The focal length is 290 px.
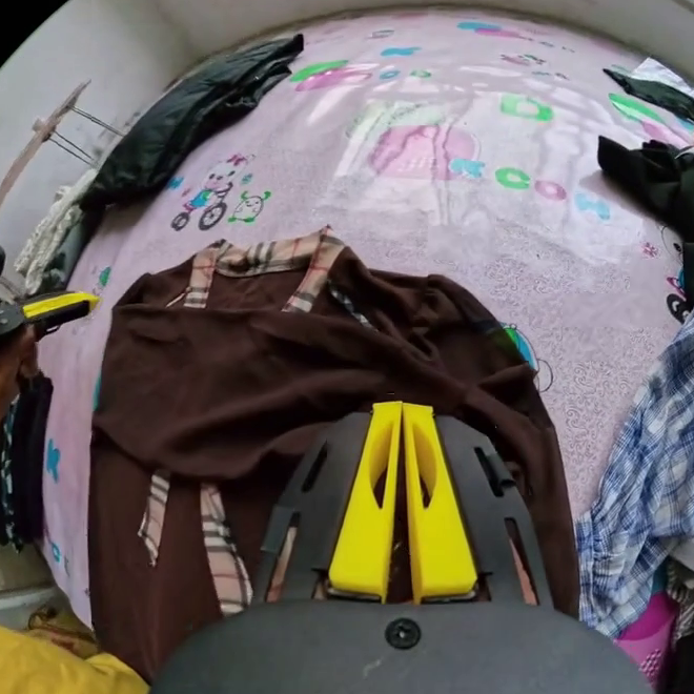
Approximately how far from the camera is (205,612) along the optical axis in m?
0.24

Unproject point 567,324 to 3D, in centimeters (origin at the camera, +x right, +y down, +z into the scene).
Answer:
(21.4, -3.2, 24.0)

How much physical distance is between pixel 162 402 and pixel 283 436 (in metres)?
0.20

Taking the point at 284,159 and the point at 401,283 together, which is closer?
the point at 401,283

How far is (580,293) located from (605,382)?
0.10 m

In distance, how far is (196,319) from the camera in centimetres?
35.4

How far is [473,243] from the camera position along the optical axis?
0.30m

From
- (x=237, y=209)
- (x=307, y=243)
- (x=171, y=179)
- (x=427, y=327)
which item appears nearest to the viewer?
(x=427, y=327)

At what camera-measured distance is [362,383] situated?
0.854 feet

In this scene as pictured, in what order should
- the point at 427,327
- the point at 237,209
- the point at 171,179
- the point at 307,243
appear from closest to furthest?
the point at 427,327 < the point at 307,243 < the point at 237,209 < the point at 171,179

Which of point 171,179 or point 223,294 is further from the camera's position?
point 171,179

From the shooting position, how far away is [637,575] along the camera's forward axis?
4.61 inches

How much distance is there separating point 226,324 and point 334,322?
5.32 inches

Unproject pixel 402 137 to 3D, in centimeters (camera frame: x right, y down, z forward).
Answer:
(7.0, -32.6, 39.5)

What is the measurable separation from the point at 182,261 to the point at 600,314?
57.4 centimetres

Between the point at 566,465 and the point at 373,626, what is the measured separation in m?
0.26

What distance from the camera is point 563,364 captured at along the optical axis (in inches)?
9.02

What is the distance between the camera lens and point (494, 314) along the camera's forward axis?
26.6 centimetres

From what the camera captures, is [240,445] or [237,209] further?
[237,209]

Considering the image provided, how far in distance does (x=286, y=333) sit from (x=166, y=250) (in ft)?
1.16

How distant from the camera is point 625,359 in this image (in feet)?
0.69

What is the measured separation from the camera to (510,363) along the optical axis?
0.779ft

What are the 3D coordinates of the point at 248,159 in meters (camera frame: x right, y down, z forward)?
(-0.191, -0.352, 0.491)
